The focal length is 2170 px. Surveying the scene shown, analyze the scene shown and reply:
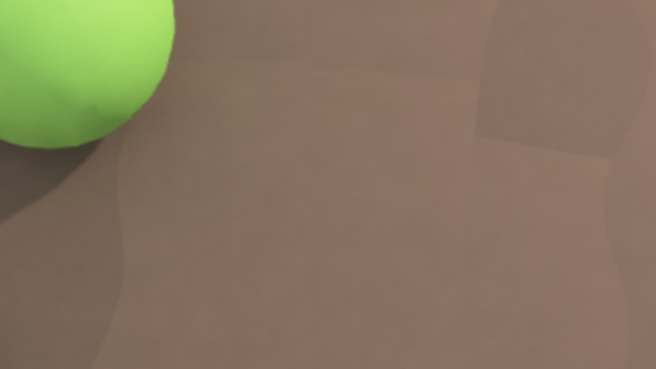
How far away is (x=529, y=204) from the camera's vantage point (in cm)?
65.6

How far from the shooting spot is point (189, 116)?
2.248ft

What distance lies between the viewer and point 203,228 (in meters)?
0.662

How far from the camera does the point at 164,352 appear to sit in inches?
25.19
